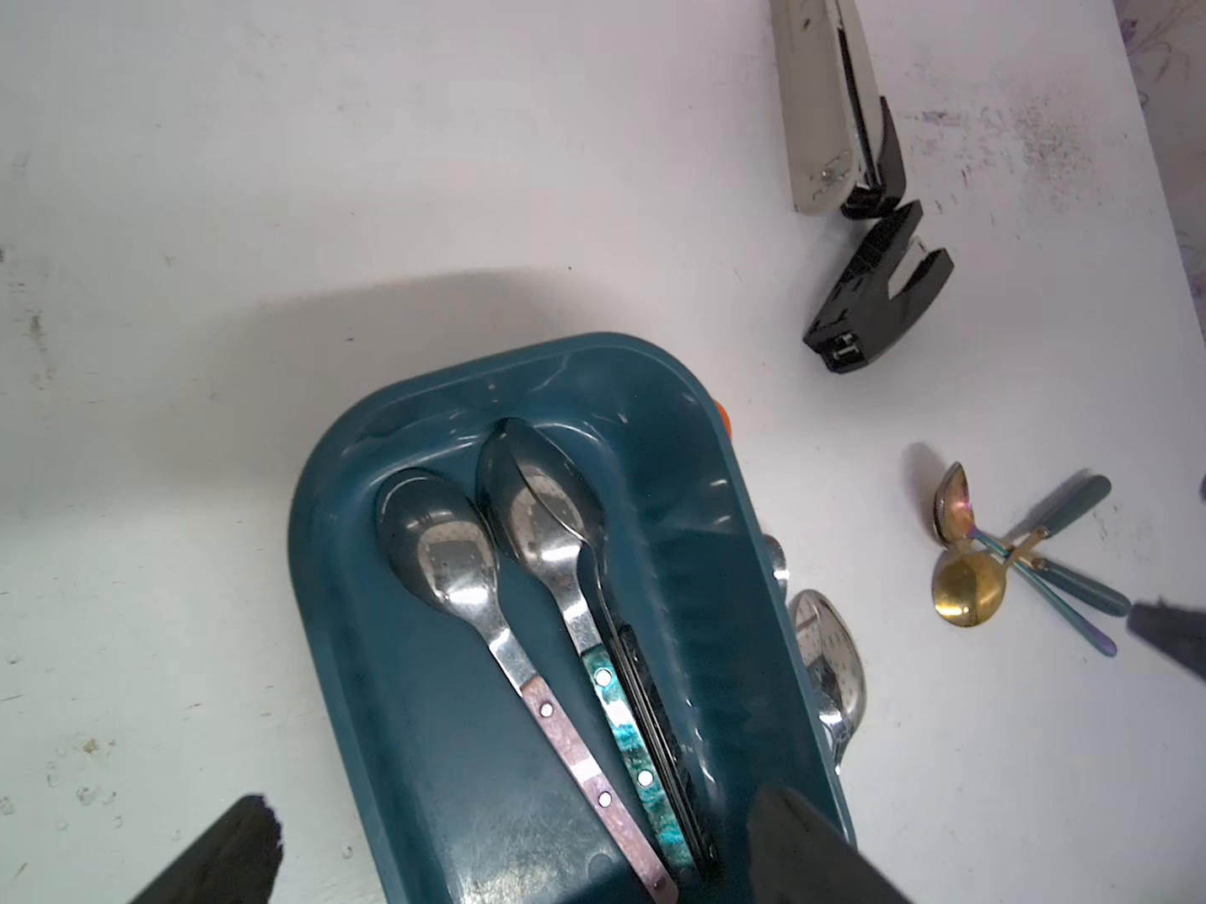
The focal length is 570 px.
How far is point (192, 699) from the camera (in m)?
0.21
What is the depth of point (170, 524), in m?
0.21
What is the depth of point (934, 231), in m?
0.38
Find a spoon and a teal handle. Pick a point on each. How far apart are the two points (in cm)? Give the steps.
Spoon: at (431, 528), depth ≈ 22.7 cm
Teal handle: at (600, 668), depth ≈ 24.7 cm
Offset in the image plane ≈ 9.1 cm
Depth offset = 24.7 - 22.7 = 2.0 cm
Distance = √(offset in the image plane² + depth offset²) = √(9.1² + 2.0²) = 9.3 cm
